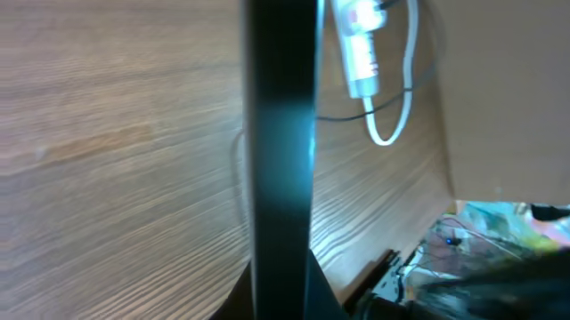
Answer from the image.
**Question:** From the phone at x=280, y=133, how far is the socket at x=362, y=44, in centimeters?
**Answer:** approximately 48.5 centimetres

**Question:** how far apart the surface at x=234, y=26 and the surface at x=187, y=189
In centimeters, please.
**Answer:** approximately 19.9 centimetres

**Question:** From the camera's point of view, is the socket at x=362, y=44 more than 20 centimetres away? Yes or no?
**Answer:** yes

